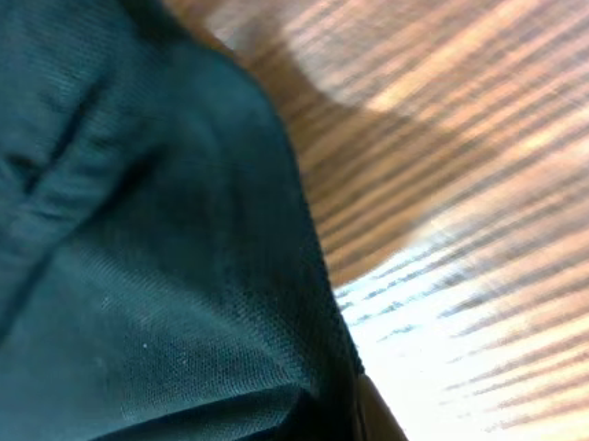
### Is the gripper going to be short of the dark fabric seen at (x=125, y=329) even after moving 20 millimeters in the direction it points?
yes

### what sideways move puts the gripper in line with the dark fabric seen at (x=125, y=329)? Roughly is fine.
left by 65 millimeters

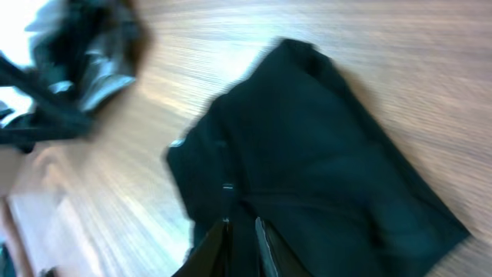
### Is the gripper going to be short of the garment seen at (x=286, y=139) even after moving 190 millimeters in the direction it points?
no

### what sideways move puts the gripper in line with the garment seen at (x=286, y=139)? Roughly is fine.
right by 34 millimeters

